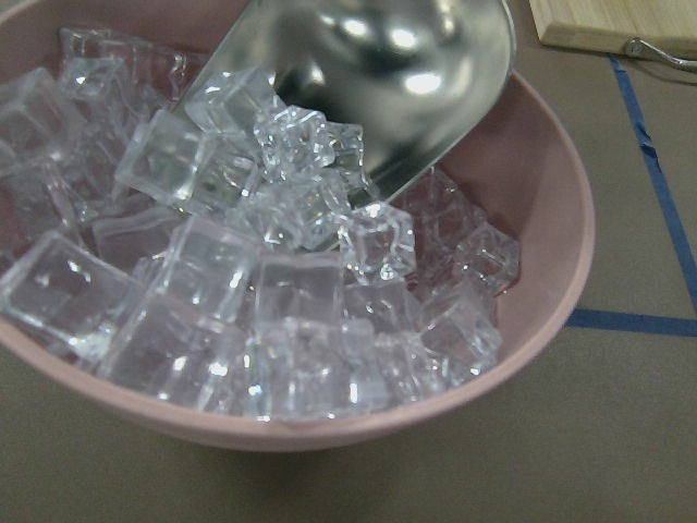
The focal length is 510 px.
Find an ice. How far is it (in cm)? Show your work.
Pixel: (63, 296)
Opposite edges: (15, 265), (119, 325)
Apparent size = √((119 - 15)² + (325 - 265)²) = 120 px
Real size ≈ 3.5 cm
Depth = focal length · real size / apparent size = 510 · 3.5 / 120 = 14.9 cm
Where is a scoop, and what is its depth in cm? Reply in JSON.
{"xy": [410, 70], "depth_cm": 19.8}
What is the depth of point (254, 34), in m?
0.20
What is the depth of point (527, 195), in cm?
19.7
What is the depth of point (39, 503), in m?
0.19
